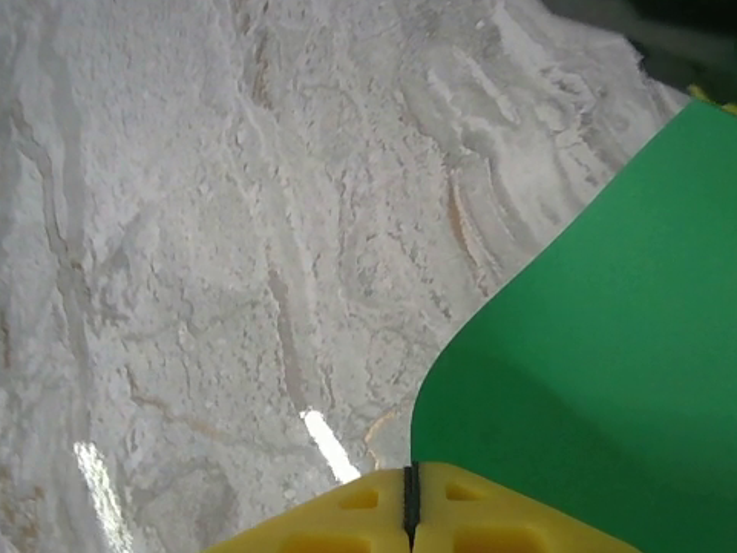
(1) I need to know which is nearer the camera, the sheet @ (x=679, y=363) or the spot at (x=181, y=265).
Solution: The nearer one is the sheet @ (x=679, y=363).
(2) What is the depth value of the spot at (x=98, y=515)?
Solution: Its depth is about 18.5 cm.
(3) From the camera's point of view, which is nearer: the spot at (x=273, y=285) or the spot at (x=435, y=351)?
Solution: The spot at (x=435, y=351) is in front.
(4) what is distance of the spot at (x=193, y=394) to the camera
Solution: I'd estimate 18.0 cm.
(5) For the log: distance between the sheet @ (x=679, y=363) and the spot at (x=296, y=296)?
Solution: Roughly 10.1 cm in a straight line.
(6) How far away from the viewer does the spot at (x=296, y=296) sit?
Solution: I'd estimate 17.2 cm.
